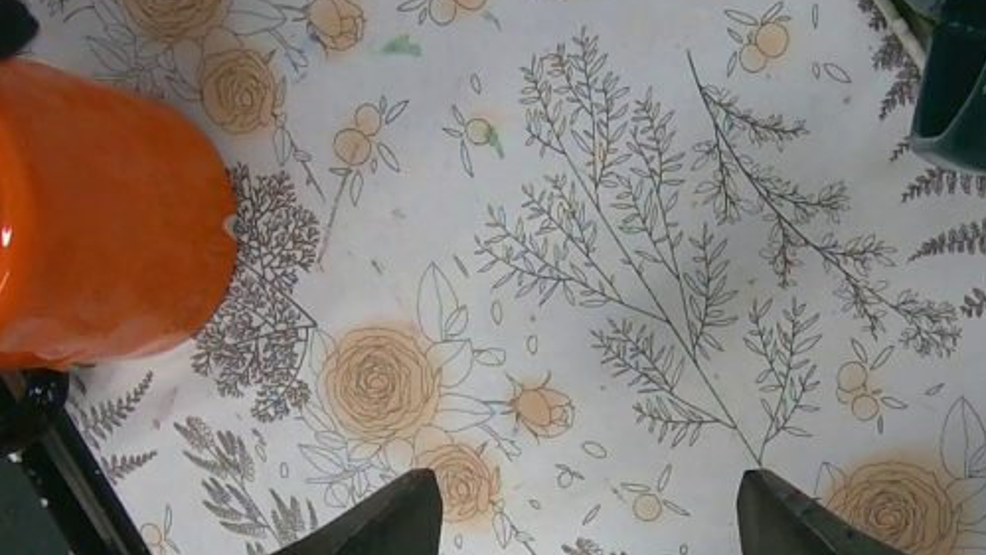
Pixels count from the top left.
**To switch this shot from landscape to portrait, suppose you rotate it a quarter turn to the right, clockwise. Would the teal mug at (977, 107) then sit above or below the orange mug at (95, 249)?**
Below

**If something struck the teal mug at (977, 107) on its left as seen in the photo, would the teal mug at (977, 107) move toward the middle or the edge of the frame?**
The edge

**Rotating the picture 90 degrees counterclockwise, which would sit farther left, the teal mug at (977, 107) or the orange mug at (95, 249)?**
The teal mug

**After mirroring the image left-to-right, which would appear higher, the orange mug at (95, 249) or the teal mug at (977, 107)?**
The teal mug

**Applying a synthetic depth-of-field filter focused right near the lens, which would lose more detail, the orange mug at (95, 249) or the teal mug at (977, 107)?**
The orange mug

